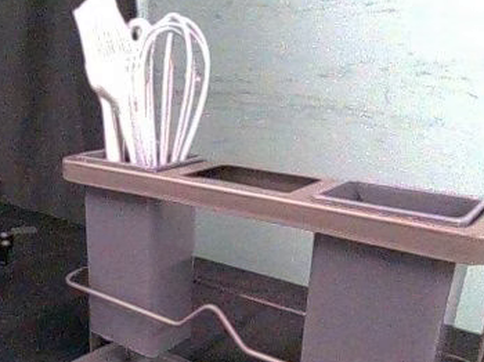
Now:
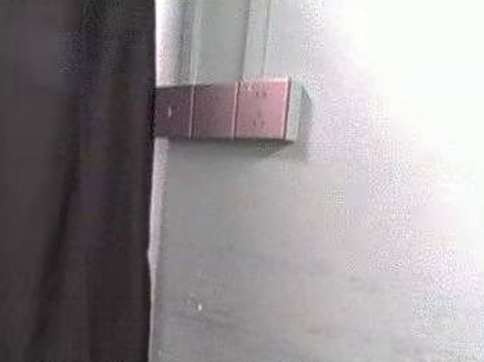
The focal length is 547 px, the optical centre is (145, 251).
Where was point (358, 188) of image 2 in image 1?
out of view
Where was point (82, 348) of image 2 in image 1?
[76, 144]
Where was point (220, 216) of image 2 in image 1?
out of view
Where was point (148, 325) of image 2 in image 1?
hidden
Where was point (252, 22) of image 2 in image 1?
out of view
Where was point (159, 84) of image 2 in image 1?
out of view
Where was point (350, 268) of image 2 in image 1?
out of view
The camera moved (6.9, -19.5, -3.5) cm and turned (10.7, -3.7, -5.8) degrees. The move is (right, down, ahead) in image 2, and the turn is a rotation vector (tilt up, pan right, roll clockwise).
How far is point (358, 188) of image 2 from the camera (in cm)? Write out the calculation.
Same point in image 1: out of view, so can't triangulate
Estimated depth ≈ 74.8 cm
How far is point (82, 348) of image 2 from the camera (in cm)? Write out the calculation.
Same point in image 1: (76, 144)
Lens distortion: small
Corrected for the turn = (76, 144) rotated by (-10.7, 3.7, 5.8) degrees = (118, 243)
Parallax in y = 243 - 348 = -105 px
Pixels from centre = 243 - 251 = -8 px
Depth = (focal length · move down - pixels from centre · move ahead) / parallax = (547 · (-19.5) - (-8) · (-3.5)) / (-105) = (-10666.5 - 28) / (-105) = -10694.5 / (-105) = 101.9 cm
